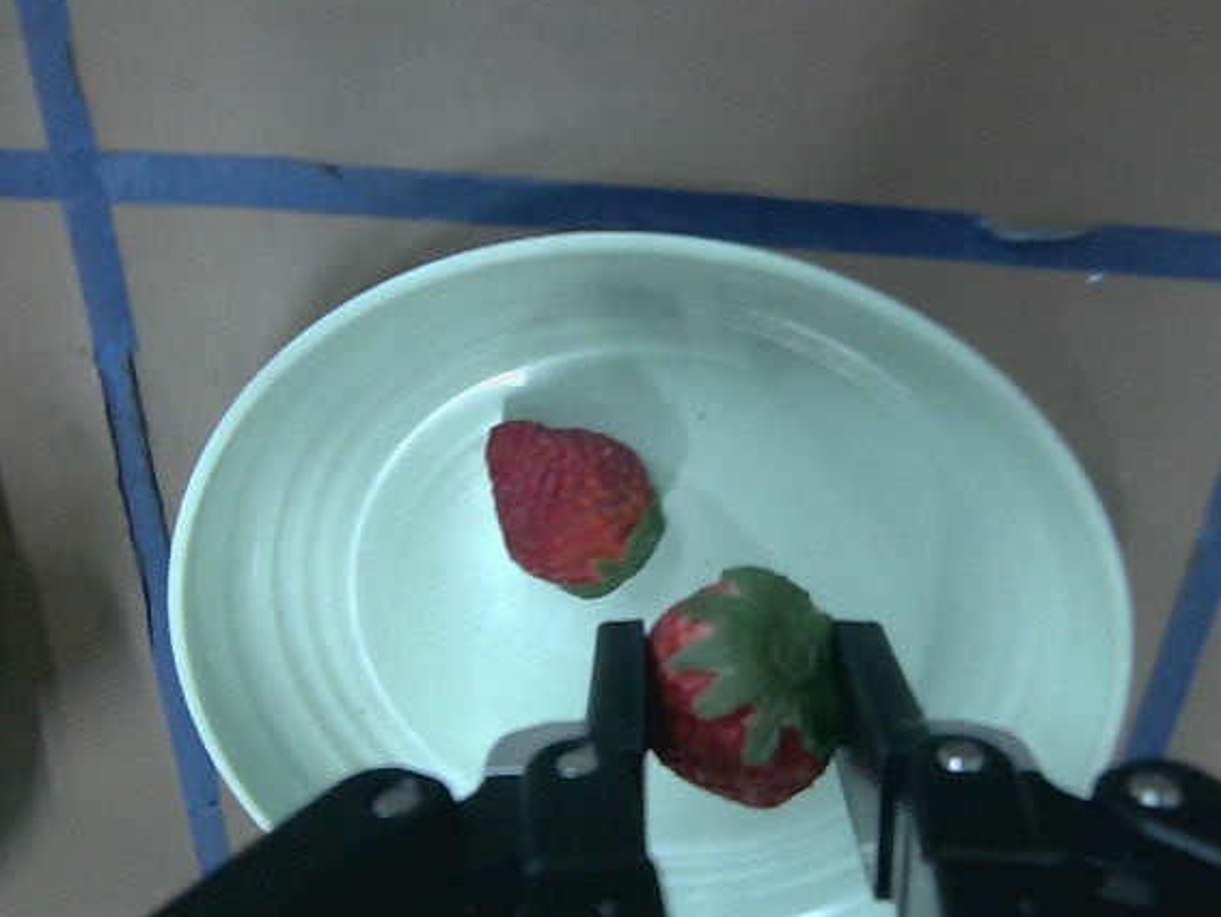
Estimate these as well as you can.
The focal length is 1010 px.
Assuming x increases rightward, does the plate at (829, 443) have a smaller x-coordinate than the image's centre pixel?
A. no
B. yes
A
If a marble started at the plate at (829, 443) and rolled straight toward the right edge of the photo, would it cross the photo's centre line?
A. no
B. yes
A
